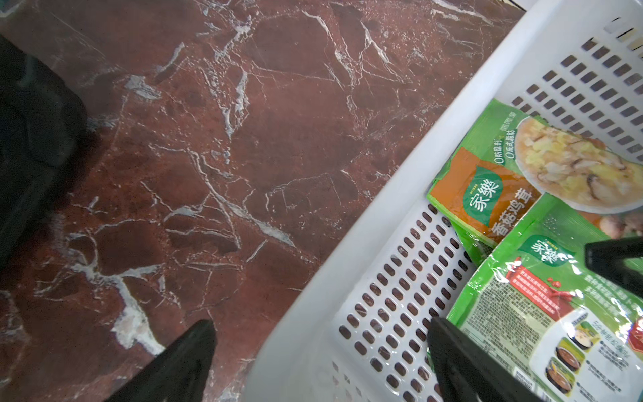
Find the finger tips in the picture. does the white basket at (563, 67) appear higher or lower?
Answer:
Higher.
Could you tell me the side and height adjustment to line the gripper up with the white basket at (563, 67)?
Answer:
0.210 m right, 0.096 m up.
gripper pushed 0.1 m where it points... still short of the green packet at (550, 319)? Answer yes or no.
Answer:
No.
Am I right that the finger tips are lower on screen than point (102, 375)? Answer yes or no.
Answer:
No.
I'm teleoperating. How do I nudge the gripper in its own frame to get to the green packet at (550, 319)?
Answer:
0.171 m right, 0.061 m down, 0.049 m forward.
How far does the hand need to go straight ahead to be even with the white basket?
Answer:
0.160 m.
